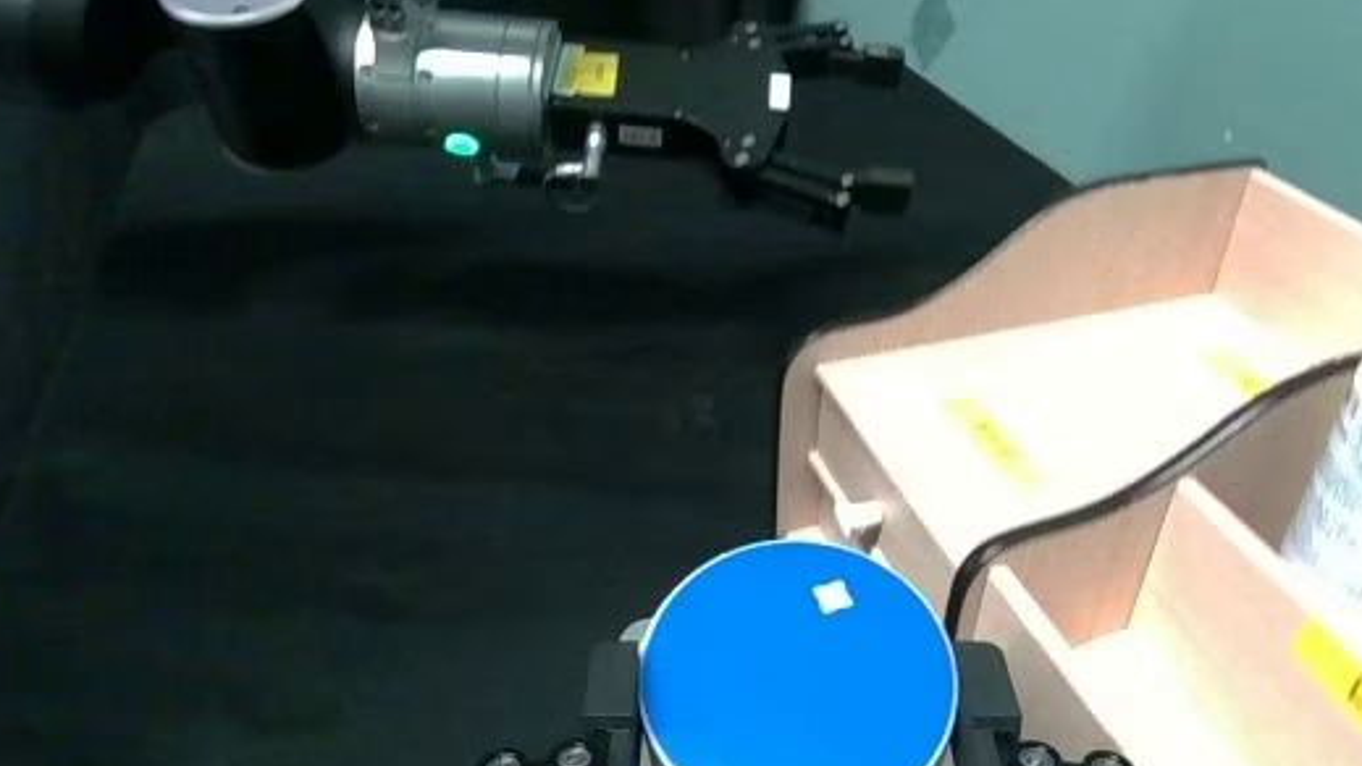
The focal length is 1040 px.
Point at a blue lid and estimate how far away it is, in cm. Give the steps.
Position in the image: (799, 685)
Opposite edges: (641, 683), (956, 683)
Apparent span = 956 - 641 = 315 px
True span ≈ 4.4 cm
Distance = focal length · true span / apparent span = 1040 · 4.4 / 315 = 14.5 cm
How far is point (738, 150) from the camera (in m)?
0.40
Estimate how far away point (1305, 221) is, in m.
0.36
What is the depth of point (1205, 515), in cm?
27.1
